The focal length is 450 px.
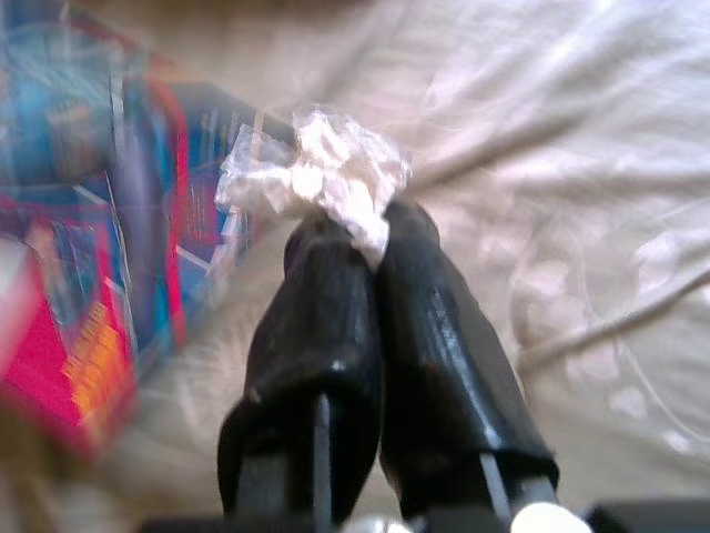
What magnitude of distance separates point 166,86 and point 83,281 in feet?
0.33

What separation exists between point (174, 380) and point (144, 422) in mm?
18

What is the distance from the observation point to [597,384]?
0.20 m

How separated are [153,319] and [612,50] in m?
0.31

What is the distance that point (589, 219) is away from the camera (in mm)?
231

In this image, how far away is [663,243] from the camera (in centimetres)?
23.0

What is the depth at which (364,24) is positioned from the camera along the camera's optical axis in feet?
0.86

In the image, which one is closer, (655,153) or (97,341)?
(97,341)

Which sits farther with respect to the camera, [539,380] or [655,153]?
[655,153]

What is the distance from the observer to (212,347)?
0.18 metres

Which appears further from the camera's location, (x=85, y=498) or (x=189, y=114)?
(x=189, y=114)

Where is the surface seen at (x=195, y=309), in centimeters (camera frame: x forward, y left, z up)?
(17.7, 6.2, -1.9)

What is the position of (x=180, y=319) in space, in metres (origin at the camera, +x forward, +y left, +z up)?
(0.174, 0.067, -0.023)

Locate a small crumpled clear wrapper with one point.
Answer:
(321,172)

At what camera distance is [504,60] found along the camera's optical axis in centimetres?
26.6

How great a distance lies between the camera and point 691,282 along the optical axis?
0.22 meters

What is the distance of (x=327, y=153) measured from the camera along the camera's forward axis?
86 millimetres

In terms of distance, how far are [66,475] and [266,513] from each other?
14.9 centimetres
